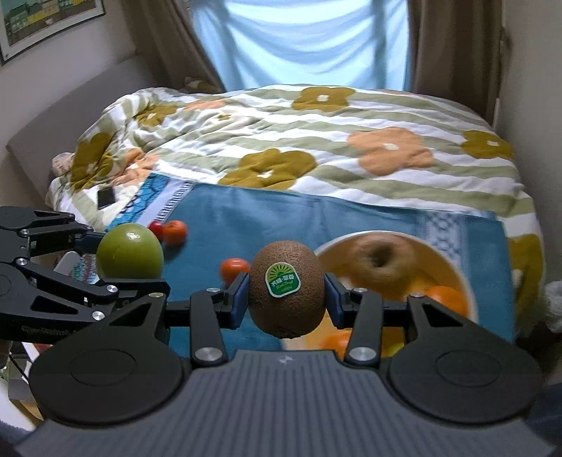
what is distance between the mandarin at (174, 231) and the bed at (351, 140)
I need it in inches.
26.5 inches
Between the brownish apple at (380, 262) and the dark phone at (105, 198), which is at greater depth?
the dark phone
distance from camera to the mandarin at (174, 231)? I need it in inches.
14.3 inches
